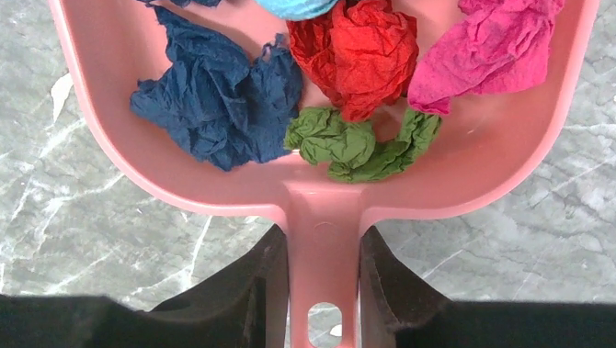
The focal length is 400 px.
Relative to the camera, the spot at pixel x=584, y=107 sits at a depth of 0.176 m.
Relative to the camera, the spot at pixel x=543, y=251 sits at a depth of 0.200 m.
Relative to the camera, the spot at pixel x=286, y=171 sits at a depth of 0.142 m.
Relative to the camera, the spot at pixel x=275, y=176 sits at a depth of 0.140 m.
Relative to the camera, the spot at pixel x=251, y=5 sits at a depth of 0.128 m.
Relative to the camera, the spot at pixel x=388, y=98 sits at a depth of 0.107 m.
